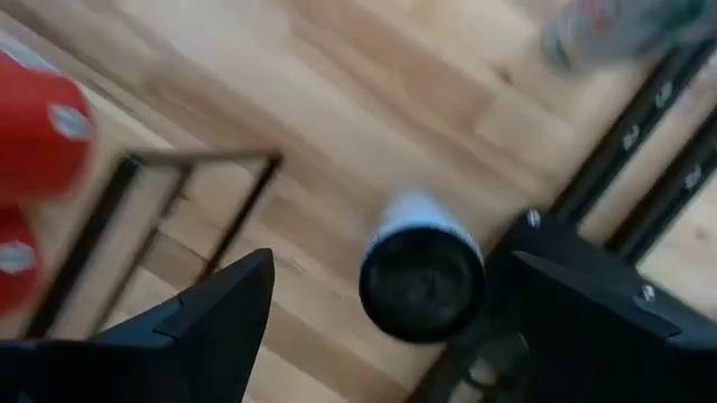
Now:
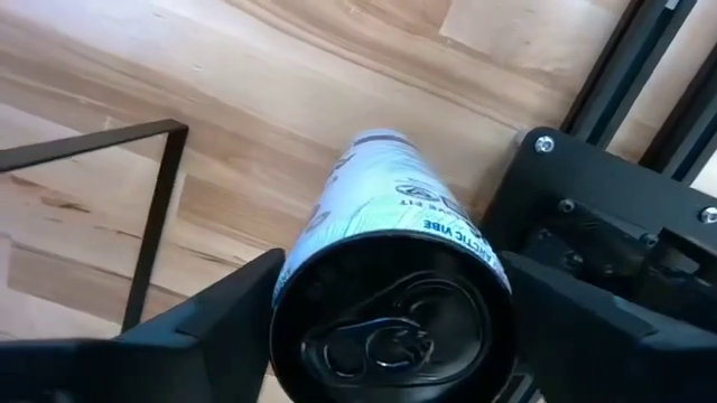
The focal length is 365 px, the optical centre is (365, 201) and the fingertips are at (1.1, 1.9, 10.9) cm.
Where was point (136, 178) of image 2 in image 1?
[236, 186]
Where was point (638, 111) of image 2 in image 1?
[604, 209]
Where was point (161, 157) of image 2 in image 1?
[259, 175]
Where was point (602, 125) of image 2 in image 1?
[576, 213]
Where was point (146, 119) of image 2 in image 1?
[257, 144]
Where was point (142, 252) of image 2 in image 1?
[223, 243]
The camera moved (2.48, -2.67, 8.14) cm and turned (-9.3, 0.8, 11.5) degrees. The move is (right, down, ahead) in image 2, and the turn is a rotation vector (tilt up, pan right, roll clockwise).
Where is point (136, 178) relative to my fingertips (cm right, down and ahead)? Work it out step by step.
Match in image 1: (236, 186)
Lens distortion: small
Without the rotation = (236, 186) rotated by (9.3, -0.8, -11.5) degrees = (222, 153)
Parallax in x = 222 - 136 = 86 px
Pixels from centre = 222 - 365 = -143 px
Depth = (focal length * move right - pixels from centre * move ahead) / parallax = (365 * 2.48 - (-143) * 8.14) / 86 = (905.2 - (-1164.02)) / 86 = 2069.22 / 86 = 24.1 cm
Right of the camera ≈ -15.4 cm
Down from the camera ≈ -1.5 cm
Offset = (right, down, depth) - fingertips = (-15.4, -1.5, 24.1) - (1.1, 1.9, 10.9) = (-16.5, -3.4, 13.2) cm
Would closing now pinch that exact spot? no
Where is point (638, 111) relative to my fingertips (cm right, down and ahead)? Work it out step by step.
Match in image 1: (604, 209)
Lens distortion: small
Without the rotation = (604, 209) rotated by (9.3, -0.8, -11.5) degrees = (592, 102)
Parallax in x = 592 - 638 = -46 px
Pixels from centre = 592 - 365 = 227 px
Depth = (focal length * move right - pixels from centre * move ahead) / parallax = (365 * 2.48 - 227 * 8.14) / (-46) = (905.2 - 1847.78) / (-46) = -942.58 / (-46) = 20.5 cm
Right of the camera ≈ 15.5 cm
Down from the camera ≈ -5.1 cm
Offset = (right, down, depth) - fingertips = (15.5, -5.1, 20.5) - (1.1, 1.9, 10.9) = (14.4, -7.0, 9.6) cm
Would closing now pinch that exact spot? no
